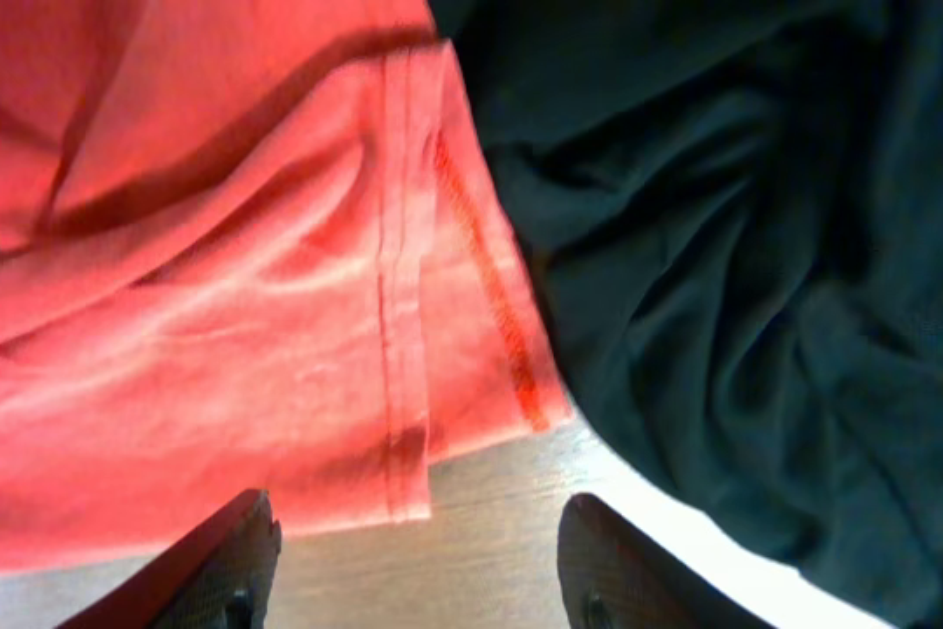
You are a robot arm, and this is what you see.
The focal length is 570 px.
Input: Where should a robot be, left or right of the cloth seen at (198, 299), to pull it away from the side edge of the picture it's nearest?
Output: Right
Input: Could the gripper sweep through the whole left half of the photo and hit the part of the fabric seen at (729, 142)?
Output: No
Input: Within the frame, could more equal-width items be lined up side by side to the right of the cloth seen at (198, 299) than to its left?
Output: Yes
